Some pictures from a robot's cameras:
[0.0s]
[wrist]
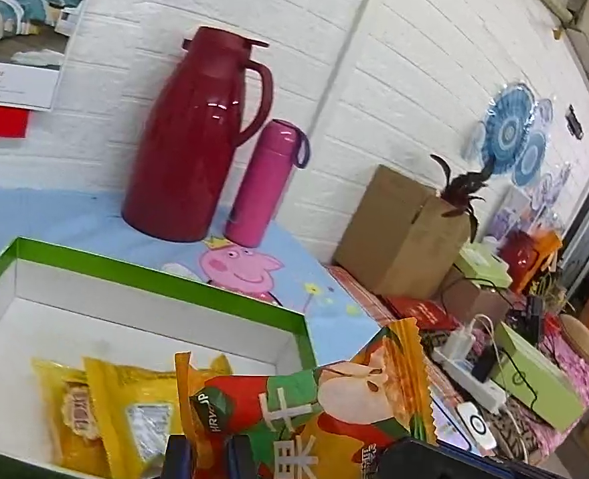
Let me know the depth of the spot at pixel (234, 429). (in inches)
Roughly 4.4 inches from the viewpoint.
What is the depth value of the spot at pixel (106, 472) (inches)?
About 7.4 inches from the camera.
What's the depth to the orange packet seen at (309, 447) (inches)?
It's 4.4 inches away.
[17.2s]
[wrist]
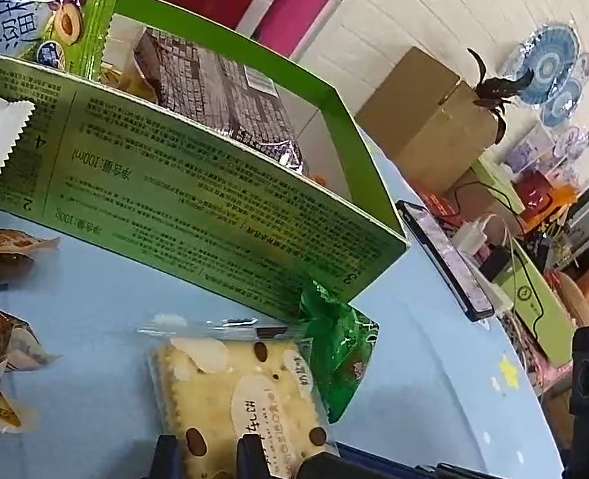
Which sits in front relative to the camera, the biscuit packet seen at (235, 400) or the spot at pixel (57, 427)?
The closer one is the spot at pixel (57, 427).
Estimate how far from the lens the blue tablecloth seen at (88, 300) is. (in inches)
It's roughly 5.5 inches from the lens.
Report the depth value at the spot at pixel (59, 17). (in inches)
I'd say 4.3 inches.
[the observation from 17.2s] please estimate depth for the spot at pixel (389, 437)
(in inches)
Roughly 7.4 inches.
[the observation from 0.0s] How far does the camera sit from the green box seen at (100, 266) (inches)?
Approximately 13.0 inches.
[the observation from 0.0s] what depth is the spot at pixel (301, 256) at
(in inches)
Approximately 27.0 inches.
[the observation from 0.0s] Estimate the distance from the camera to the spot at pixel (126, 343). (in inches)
Maybe 13.5 inches.
